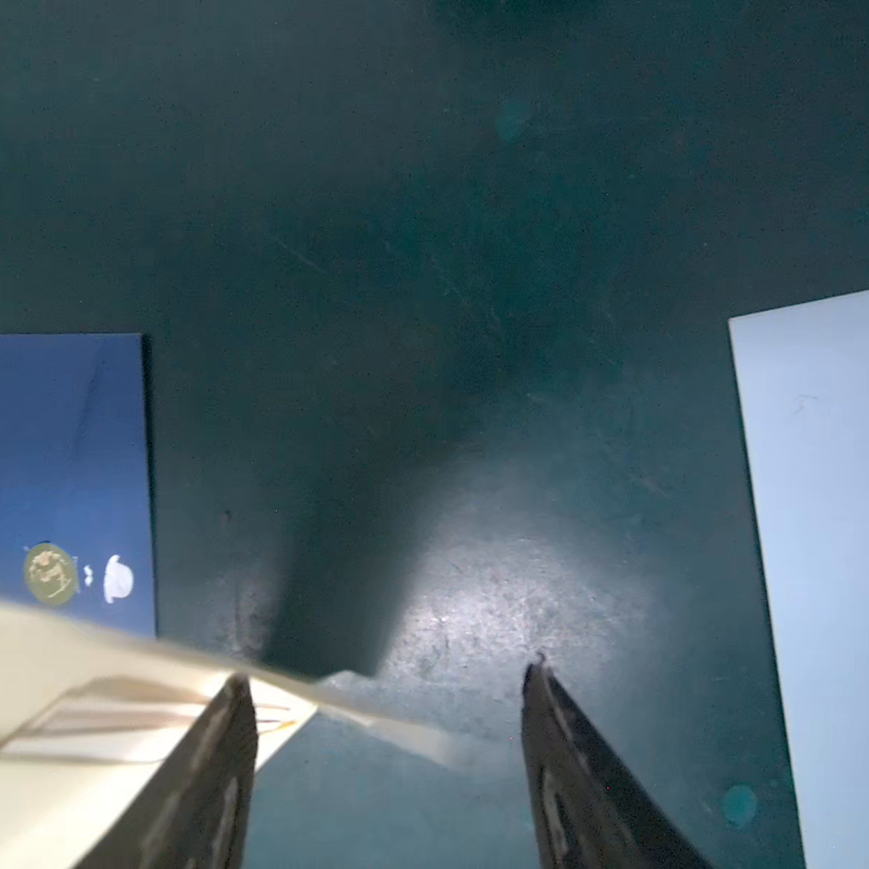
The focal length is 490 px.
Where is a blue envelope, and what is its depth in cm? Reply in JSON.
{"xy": [45, 396], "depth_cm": 24.0}
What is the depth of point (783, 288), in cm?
18.7
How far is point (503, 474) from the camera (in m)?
0.210
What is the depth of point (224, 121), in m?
0.215
